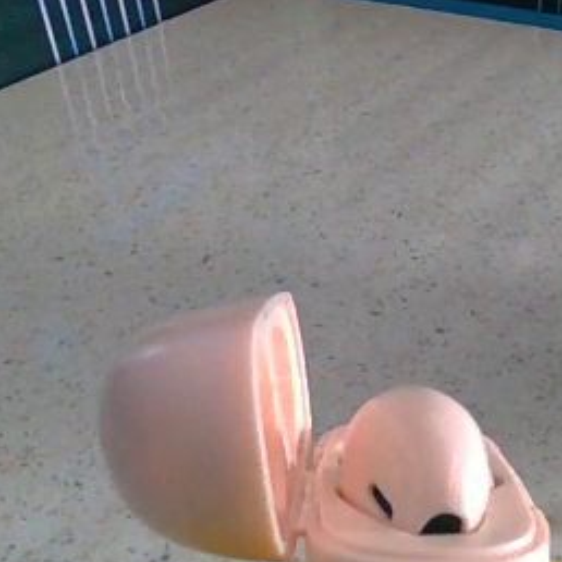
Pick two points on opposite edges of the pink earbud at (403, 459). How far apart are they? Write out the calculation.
True size: about 1.2 cm
Endpoints: (340, 459), (486, 459)
Apparent size = 486 - 340 = 146 px
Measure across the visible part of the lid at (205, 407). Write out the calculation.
True size: about 1.9 cm
Endpoints: (205, 310), (205, 550)
Apparent size = 550 - 310 = 240 px
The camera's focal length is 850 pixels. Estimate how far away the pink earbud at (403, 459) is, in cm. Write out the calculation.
Distance from the camera = focal length * true size / apparent size = 850 * 1.2 / 146 = 7.0 cm
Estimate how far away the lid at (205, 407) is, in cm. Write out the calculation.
Distance from the camera = focal length * true size / apparent size = 850 * 1.9 / 240 = 6.7 cm
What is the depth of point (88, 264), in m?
0.417
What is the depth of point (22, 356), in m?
0.360
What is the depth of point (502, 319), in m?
0.373
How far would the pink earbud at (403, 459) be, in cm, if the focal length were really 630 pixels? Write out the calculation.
Distance from the camera = focal length * true size / apparent size = 630 * 1.2 / 146 = 5.2 cm
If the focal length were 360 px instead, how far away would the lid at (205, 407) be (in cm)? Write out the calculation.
Distance from the camera = focal length * true size / apparent size = 360 * 1.9 / 240 = 2.9 cm
